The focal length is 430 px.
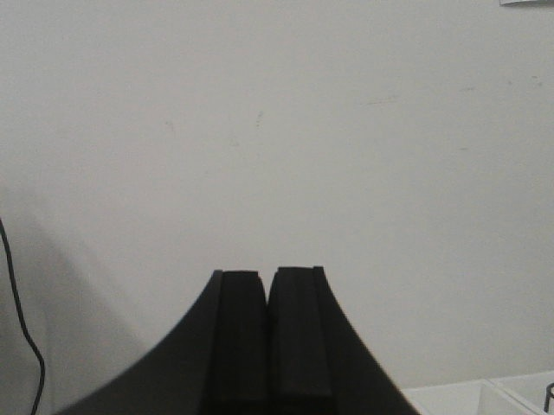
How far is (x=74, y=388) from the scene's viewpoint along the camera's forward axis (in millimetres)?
780

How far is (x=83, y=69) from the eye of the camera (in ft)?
2.647

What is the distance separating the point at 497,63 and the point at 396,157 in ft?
0.933

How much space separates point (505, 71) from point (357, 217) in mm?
424

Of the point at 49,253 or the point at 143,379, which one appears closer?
the point at 143,379

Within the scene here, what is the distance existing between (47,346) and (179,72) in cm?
56.0

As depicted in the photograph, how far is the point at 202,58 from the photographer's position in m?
0.824

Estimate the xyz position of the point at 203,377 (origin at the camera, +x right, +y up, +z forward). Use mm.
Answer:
(-10, -30, 69)

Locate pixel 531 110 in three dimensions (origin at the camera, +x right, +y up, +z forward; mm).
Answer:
(534, 161, 867)

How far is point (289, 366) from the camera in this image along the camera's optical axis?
75mm

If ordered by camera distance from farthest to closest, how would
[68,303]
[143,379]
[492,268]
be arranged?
[492,268] > [68,303] > [143,379]

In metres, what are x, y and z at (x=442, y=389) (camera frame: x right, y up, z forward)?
(0.308, -0.351, 0.755)

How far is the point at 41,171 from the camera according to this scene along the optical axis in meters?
0.793

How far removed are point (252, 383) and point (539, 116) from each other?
0.985 meters

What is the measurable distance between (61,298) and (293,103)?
56.5 cm

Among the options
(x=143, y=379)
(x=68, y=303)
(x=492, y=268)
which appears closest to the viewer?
(x=143, y=379)

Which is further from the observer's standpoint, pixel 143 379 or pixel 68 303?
pixel 68 303

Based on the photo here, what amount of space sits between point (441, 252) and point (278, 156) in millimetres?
371

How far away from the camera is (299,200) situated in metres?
0.825

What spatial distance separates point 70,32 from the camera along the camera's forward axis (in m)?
0.807

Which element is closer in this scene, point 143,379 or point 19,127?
point 143,379

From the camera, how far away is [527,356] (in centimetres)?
84.3

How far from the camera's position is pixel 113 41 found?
2.665 ft
